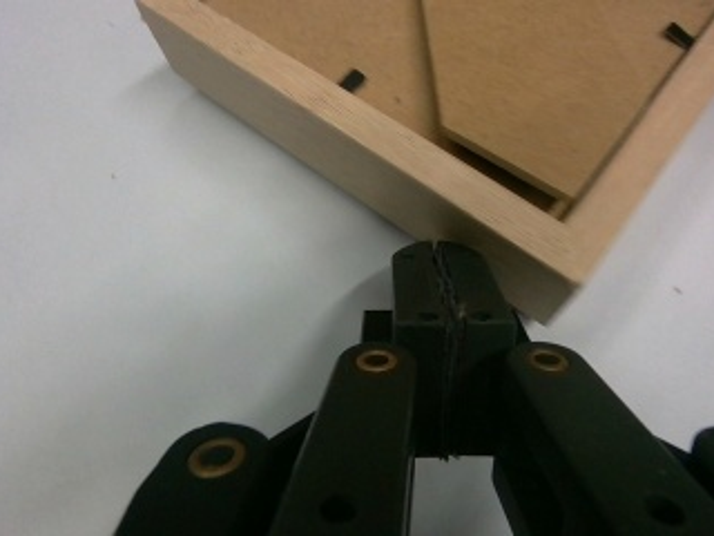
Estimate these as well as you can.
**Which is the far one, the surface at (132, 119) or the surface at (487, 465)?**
the surface at (132, 119)

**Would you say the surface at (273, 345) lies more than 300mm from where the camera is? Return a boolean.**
false

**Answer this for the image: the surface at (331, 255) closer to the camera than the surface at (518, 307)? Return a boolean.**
false

